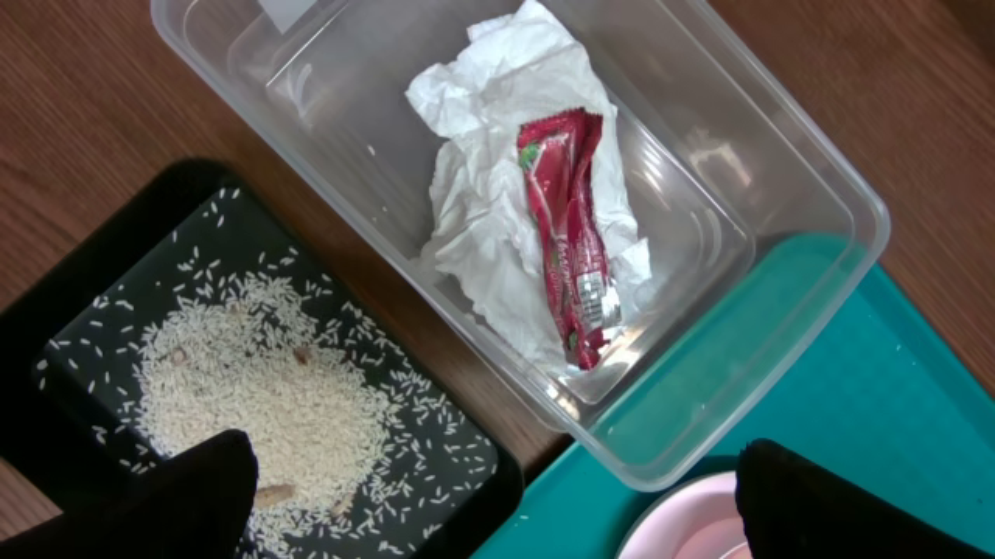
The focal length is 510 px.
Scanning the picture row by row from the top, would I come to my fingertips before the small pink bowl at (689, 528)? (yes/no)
Yes.
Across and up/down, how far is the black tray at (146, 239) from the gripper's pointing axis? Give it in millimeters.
Move 210 millimeters to the left and 37 millimeters down.
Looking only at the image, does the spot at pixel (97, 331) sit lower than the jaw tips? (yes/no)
No.
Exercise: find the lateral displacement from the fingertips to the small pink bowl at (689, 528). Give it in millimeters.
126 millimeters to the right, approximately.
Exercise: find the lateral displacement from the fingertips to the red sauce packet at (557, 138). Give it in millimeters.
31 millimeters to the right, approximately.
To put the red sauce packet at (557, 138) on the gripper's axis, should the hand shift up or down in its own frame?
Move the gripper up.
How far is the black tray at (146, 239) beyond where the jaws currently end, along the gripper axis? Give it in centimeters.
Close to 20.7 centimeters.
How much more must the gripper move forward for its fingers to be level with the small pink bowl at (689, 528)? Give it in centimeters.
That'd be 15.6 centimeters.
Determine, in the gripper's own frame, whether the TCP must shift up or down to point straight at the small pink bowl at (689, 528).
It's down.
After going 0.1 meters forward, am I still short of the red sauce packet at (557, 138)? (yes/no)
yes
